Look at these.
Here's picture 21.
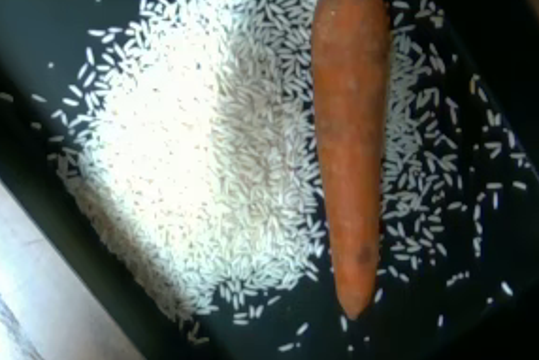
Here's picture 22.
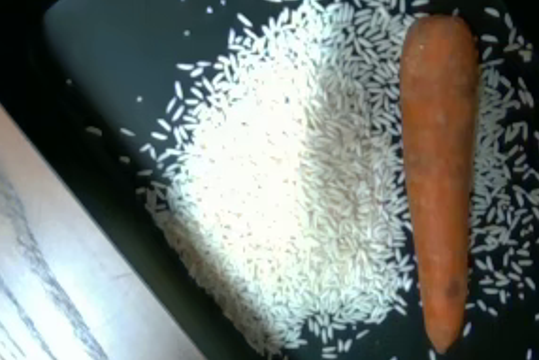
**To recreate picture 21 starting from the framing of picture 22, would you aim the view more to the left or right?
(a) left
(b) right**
b

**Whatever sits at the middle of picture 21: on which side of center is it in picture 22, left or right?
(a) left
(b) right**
b

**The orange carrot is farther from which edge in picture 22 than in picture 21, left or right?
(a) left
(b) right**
a

